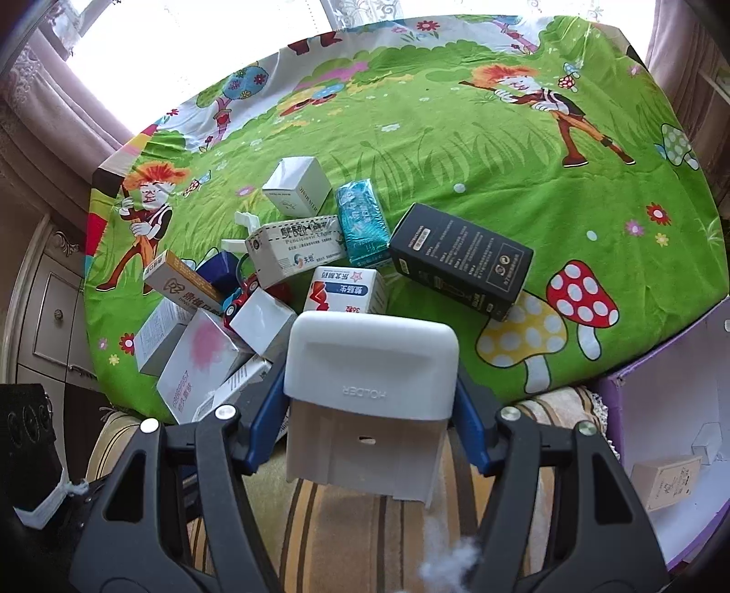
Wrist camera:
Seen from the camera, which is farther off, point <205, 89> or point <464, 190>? point <205, 89>
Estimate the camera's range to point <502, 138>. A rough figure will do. about 23 cm
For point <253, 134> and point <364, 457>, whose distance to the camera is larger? point <253, 134>
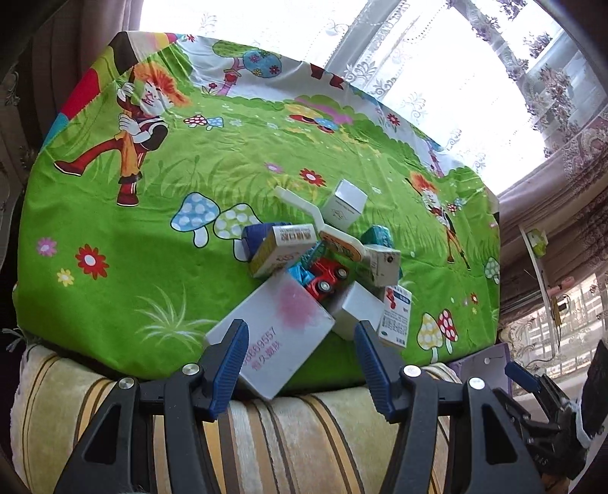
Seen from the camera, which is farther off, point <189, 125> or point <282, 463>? point <189, 125>
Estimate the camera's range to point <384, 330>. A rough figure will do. about 20 cm
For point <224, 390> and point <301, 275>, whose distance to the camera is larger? point <301, 275>
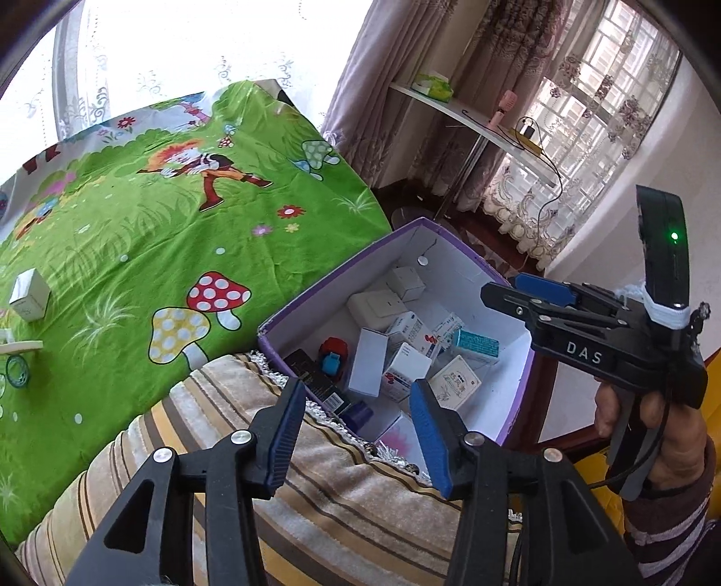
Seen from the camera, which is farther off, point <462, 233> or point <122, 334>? point <462, 233>
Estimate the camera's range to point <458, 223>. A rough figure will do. about 169 cm
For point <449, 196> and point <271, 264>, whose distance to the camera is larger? point <449, 196>
